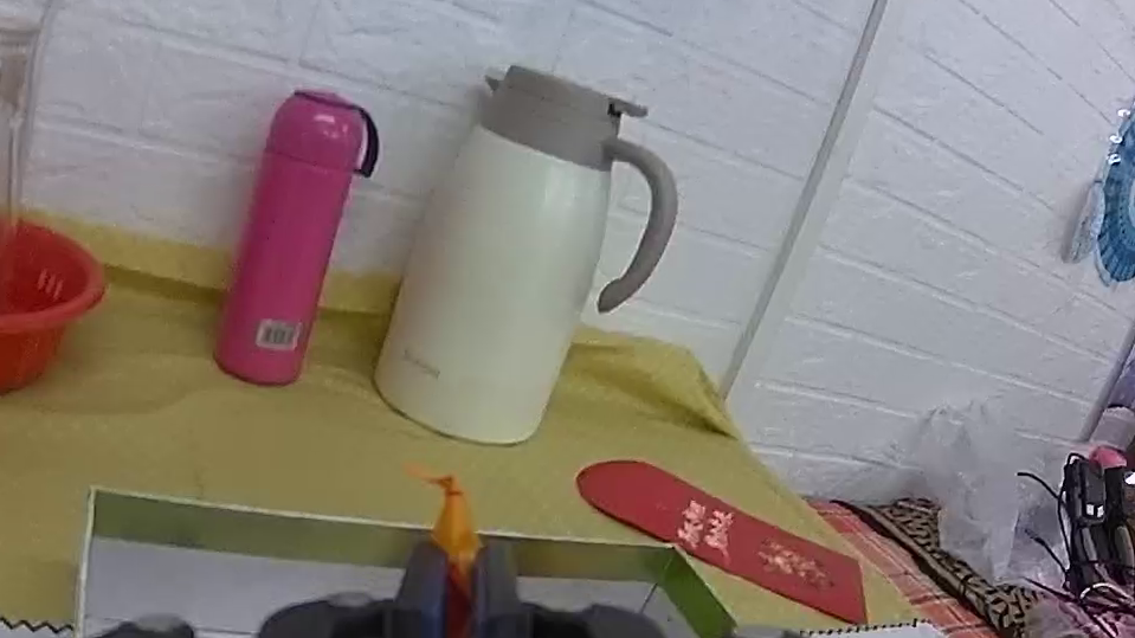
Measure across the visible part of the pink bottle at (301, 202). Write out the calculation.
True size ≈ 20.1 cm
Edge pixels: (239, 376), (340, 97)
Size in pixels = sqrt((340 - 239)^2 + (376 - 97)^2) = 297 px
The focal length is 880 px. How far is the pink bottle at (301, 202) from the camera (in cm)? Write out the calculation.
Depth = focal length * true size / size in pixels = 880 * 20.1 / 297 = 59.6 cm
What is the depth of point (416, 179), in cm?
66.3
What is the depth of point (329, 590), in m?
0.364
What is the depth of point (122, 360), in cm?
55.1
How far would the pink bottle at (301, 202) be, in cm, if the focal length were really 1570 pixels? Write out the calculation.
Depth = focal length * true size / size in pixels = 1570 * 20.1 / 297 = 106.3 cm
